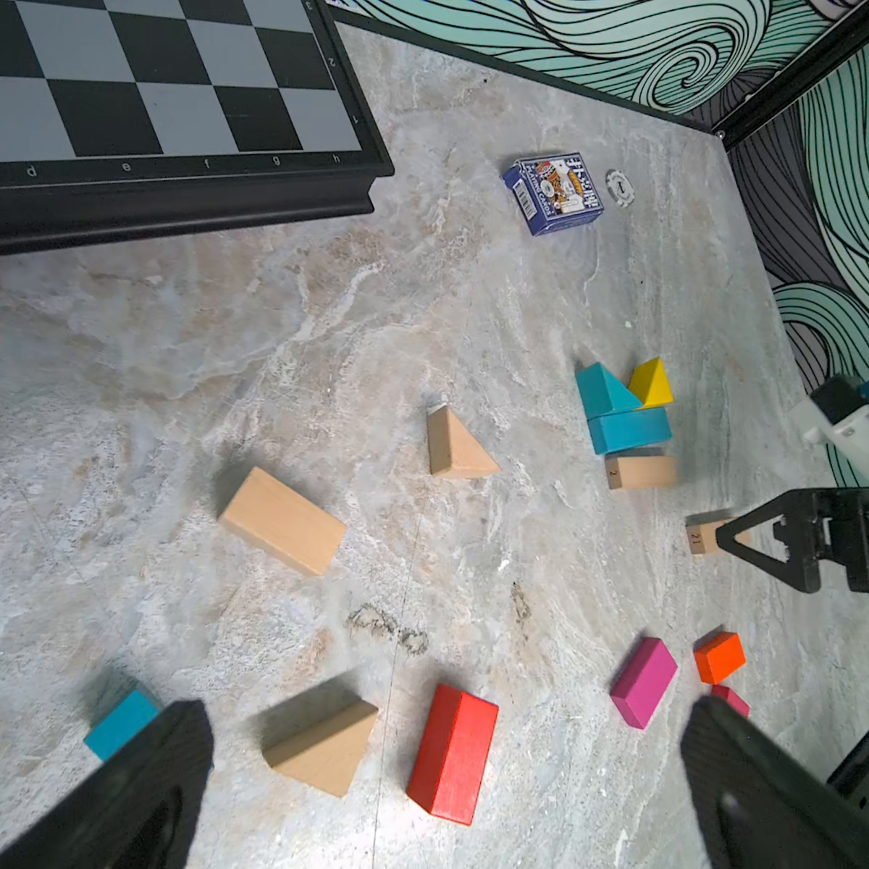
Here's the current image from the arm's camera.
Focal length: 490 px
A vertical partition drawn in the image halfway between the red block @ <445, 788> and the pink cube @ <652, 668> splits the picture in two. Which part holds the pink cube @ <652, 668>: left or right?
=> Right.
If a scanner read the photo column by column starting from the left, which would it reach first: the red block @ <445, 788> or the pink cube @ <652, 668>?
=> The red block.
